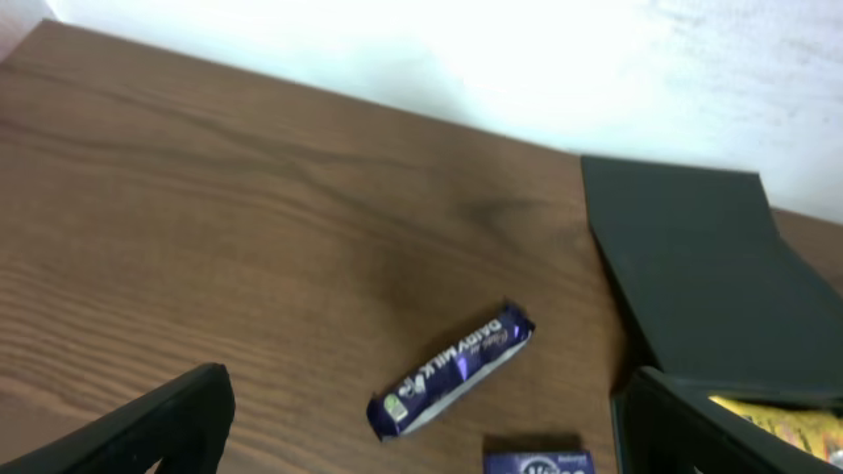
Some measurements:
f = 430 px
Along the gripper's forward direction, how far do the fingertips have left to the blue stick wrapper at (399, 410)? (in cm)
15 centimetres
What lateral offset do the fingertips have to make up to be aligned with the blue stick wrapper at (399, 410)? (in cm)
2 centimetres left
